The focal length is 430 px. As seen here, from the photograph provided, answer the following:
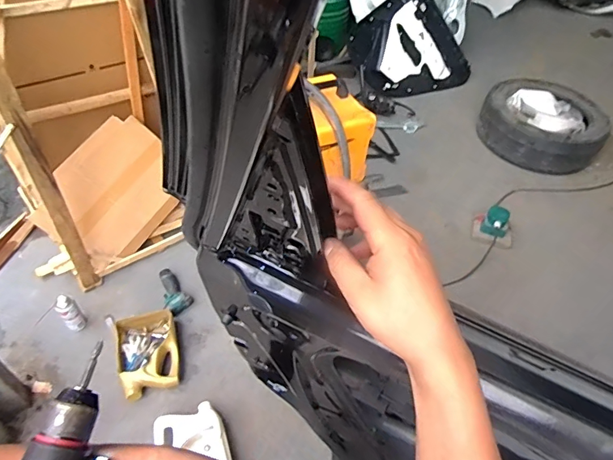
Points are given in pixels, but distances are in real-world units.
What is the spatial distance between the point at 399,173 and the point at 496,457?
224.5 centimetres

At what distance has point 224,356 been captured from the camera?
1.626 meters

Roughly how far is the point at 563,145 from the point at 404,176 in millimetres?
861

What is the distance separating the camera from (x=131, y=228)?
1.888m

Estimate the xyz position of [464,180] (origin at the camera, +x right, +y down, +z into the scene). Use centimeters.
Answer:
(89.6, -27.8, 245.6)

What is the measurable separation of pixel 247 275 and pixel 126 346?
1.352 meters

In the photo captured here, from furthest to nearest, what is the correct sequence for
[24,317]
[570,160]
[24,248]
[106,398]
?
1. [570,160]
2. [24,248]
3. [24,317]
4. [106,398]

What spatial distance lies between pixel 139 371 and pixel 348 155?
1.027 m

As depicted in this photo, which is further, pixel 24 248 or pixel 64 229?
pixel 24 248

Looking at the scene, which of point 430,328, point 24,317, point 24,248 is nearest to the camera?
point 430,328

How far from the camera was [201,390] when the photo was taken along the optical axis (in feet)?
5.034

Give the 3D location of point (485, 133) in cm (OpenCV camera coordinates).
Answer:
(108.4, -58.2, 262.2)

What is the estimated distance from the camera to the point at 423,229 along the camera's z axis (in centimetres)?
214.9

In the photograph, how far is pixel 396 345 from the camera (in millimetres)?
293

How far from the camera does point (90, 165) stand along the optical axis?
179.6 cm

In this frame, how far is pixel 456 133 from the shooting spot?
8.908 ft

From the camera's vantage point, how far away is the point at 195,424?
4.609 ft

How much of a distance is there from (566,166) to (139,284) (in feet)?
7.587

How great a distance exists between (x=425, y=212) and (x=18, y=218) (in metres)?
1.954

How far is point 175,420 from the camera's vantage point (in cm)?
141.5

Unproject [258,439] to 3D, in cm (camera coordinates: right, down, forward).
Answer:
(-16.5, 71.5, 147.7)

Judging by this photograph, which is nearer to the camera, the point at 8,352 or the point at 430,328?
the point at 430,328

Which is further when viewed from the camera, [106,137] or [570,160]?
[570,160]
